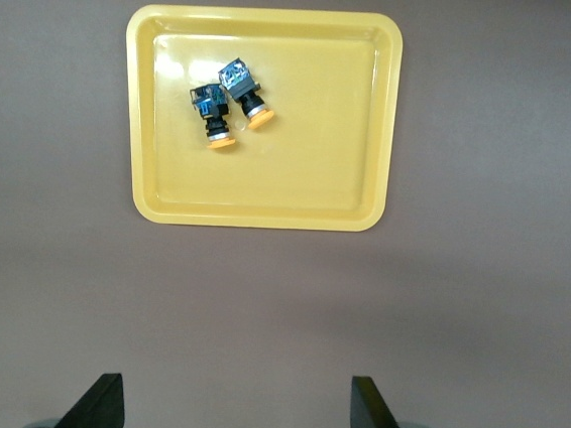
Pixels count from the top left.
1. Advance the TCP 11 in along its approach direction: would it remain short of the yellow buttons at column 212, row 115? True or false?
True
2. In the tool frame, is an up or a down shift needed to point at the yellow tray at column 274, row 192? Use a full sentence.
For pointing at the yellow tray at column 274, row 192, the required vertical shift in gripper coordinates is up.
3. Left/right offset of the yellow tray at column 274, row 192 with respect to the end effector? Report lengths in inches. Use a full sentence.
For the fingers to line up with the yellow tray at column 274, row 192, the hand should shift 1.0 in to the right.
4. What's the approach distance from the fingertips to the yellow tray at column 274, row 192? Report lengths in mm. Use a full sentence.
Projected onto the approach axis, the distance from the fingertips to the yellow tray at column 274, row 192 comes to 389 mm.
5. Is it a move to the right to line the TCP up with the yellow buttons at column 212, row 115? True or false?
False
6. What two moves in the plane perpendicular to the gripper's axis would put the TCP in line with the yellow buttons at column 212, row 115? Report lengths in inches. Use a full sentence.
To center the yellow buttons at column 212, row 115 on the tool axis, the gripper moves 2.1 in to the left and 7.1 in up.
